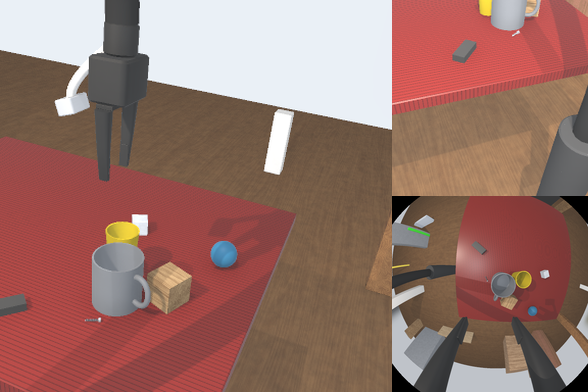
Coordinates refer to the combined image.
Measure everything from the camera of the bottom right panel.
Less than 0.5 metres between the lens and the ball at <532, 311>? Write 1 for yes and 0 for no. 1
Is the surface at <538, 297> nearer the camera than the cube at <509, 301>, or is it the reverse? cube at <509, 301>
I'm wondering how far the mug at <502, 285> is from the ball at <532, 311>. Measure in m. 0.215
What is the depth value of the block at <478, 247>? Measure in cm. 29.3
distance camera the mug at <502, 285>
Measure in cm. 36.0
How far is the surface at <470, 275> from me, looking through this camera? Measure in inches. 13.9
